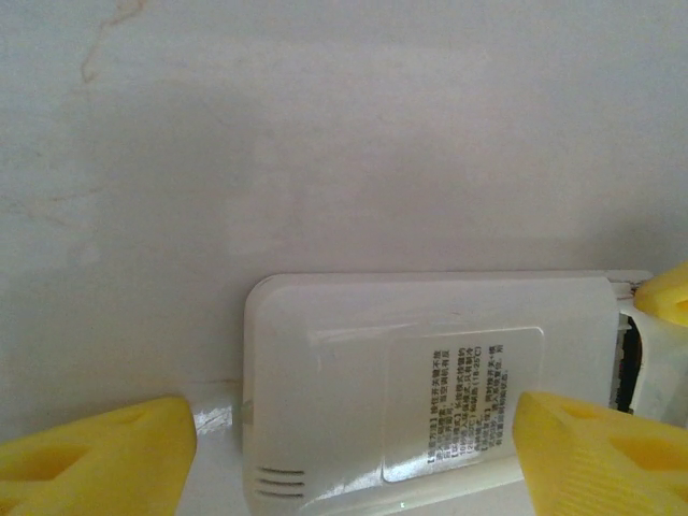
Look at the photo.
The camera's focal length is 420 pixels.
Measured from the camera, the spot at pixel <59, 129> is 0.070 metres away.
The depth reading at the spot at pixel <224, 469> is 0.096 metres.
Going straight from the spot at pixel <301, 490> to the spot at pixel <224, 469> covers 0.021 metres.
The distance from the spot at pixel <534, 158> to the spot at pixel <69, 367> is 0.113 metres.
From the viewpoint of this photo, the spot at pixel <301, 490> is 0.086 metres away.
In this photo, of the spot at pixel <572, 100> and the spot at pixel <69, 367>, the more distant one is the spot at pixel <572, 100>.
